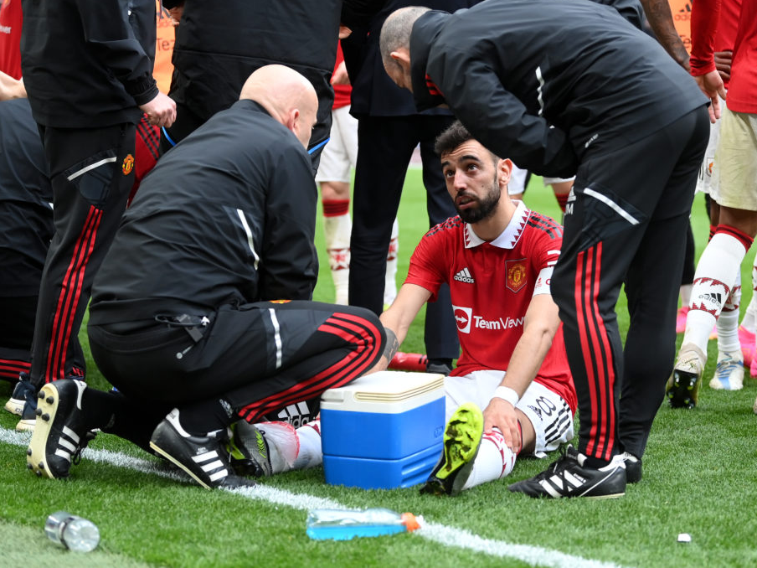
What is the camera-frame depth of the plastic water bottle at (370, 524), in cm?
544.1
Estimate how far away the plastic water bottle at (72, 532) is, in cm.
521.5
